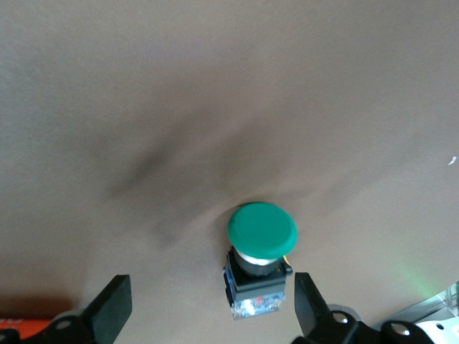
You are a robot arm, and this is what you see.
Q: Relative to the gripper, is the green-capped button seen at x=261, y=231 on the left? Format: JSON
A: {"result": false}
